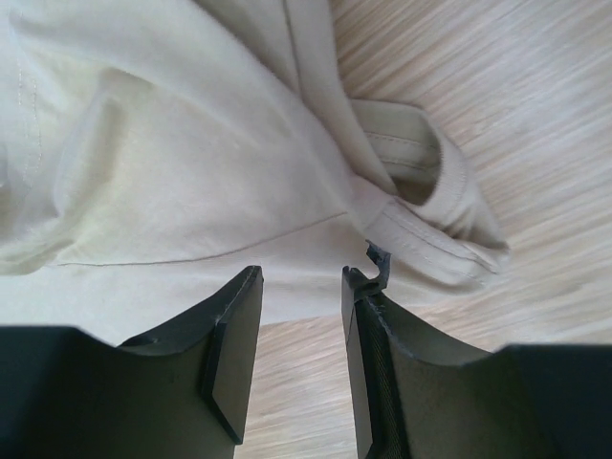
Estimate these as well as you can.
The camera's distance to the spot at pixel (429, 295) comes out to 7.0 in.
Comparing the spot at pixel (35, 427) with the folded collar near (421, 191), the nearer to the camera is the spot at pixel (35, 427).
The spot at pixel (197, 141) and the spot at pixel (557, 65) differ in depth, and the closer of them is the spot at pixel (557, 65).
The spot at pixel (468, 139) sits 5.9 in from the camera.
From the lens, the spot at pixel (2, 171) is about 8.0 in away.
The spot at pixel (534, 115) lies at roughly 5.5 in from the camera.
